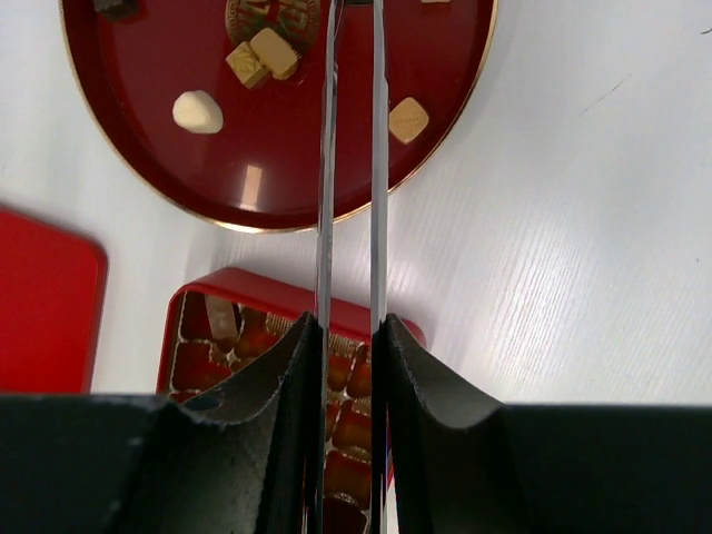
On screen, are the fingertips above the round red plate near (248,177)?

No.

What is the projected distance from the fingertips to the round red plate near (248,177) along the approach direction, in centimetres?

18.0 cm in the pointing direction.

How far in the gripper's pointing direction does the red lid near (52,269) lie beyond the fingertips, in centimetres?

The red lid near (52,269): 15.8 cm.

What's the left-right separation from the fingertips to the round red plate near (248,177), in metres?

It comes to 0.080 m to the left.

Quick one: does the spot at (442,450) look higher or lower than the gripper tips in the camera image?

In the camera image, the spot at (442,450) appears lower than the gripper tips.

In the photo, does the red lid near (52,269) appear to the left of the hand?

Yes

